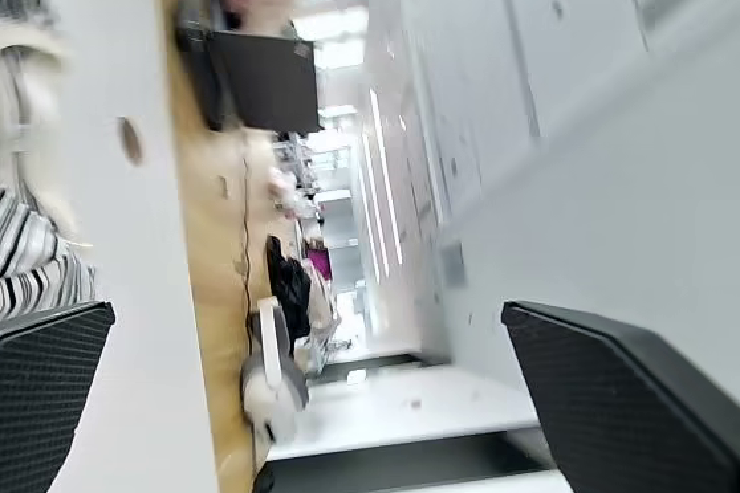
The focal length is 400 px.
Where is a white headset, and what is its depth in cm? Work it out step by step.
Pixel: (276, 395)
Edges: (241, 381), (296, 364)
Span in pixels = √((296 - 241)² + (381 - 364)²) = 58 px
Real span ≈ 9.6 cm
Depth = focal length × real span / span in pixels = 400 × 9.6 / 58 = 66.2 cm
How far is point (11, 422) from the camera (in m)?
0.069
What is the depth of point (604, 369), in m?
0.063
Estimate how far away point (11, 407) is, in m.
0.069
